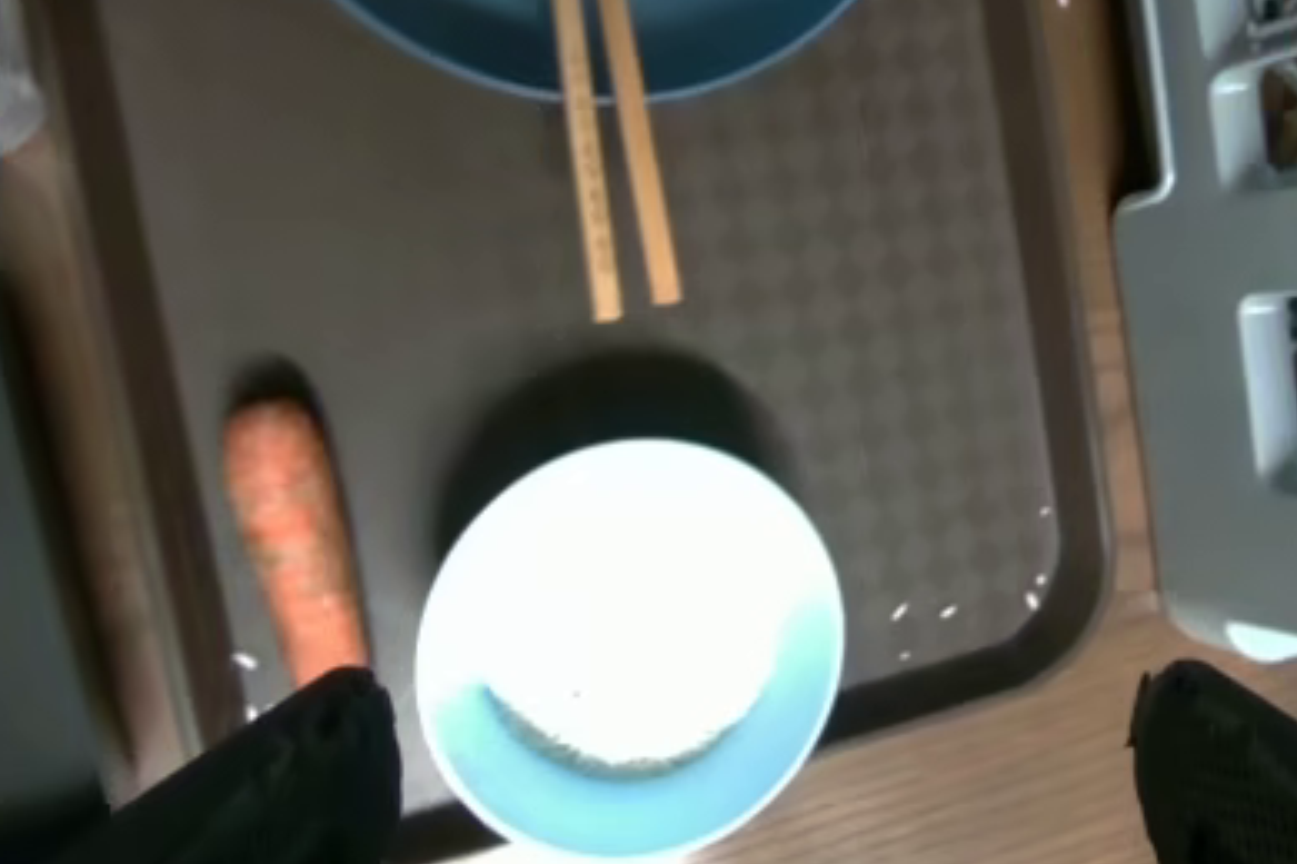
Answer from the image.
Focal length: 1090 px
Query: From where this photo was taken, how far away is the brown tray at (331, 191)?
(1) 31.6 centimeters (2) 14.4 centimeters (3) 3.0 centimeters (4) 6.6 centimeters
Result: 1
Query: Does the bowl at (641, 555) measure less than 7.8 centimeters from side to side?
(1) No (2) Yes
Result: 1
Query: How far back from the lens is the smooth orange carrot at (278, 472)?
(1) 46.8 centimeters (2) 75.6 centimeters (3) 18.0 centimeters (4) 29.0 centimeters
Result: 4
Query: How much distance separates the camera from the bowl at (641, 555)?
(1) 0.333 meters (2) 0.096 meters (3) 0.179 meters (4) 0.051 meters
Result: 1
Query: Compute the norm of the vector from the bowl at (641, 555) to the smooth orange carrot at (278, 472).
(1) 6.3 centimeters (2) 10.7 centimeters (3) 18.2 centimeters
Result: 2
